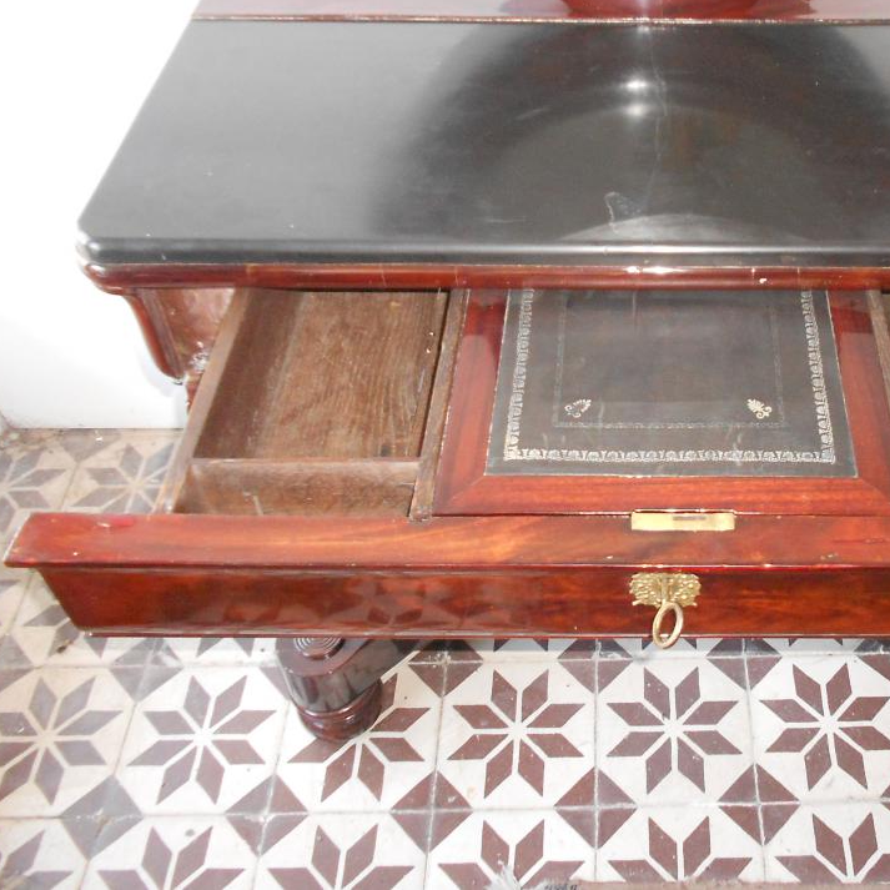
Need to know the nearer one: the open drawer near [393, 559] or the mahogany dresser near [665, 315].
A) the open drawer B) the mahogany dresser
=> A) the open drawer
Can u tell how long the wooden interior tray near [670, 406] is
A) 1.60 m B) 0.34 m C) 3.46 m D) 0.74 m
=> B) 0.34 m
What distance separates the wooden interior tray near [670, 406] from the camera?
A) 1.27 m B) 0.64 m
=> A) 1.27 m
